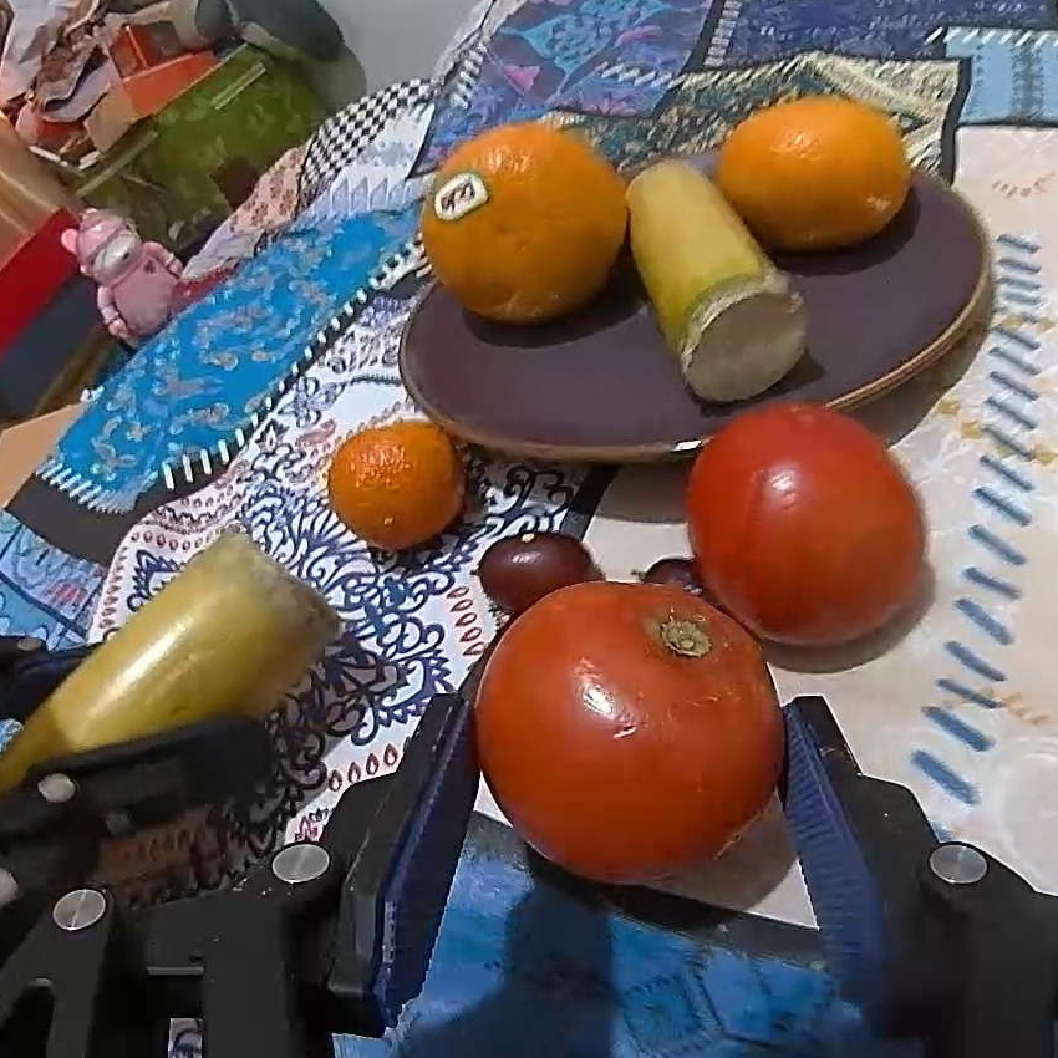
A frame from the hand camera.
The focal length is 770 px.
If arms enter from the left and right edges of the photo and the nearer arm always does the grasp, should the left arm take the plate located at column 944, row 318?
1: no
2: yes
1

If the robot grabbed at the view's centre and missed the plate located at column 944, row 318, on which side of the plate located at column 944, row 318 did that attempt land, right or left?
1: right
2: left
2

